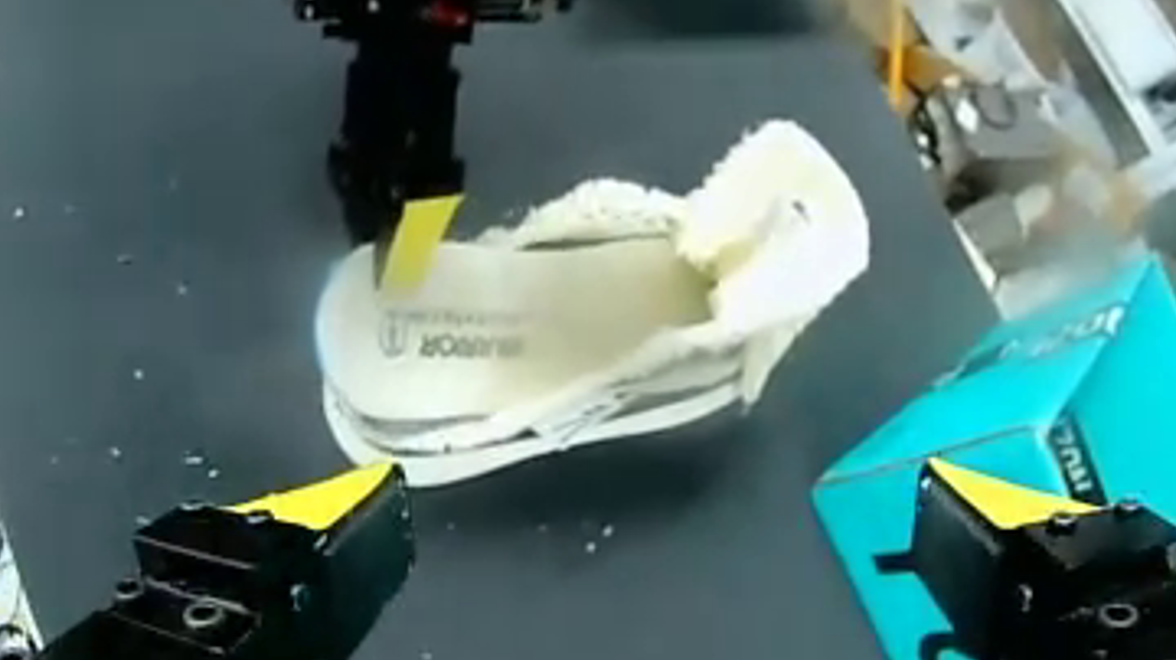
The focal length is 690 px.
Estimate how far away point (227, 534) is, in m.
0.07
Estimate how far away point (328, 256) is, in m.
0.30
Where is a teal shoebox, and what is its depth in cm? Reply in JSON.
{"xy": [1082, 403], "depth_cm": 49.1}
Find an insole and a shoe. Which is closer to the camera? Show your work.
Insole: at (504, 325), depth ≈ 26.7 cm
Shoe: at (641, 308), depth ≈ 29.9 cm
Compare the depths: 26.7 < 29.9
Answer: insole
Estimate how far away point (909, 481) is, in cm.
32.0
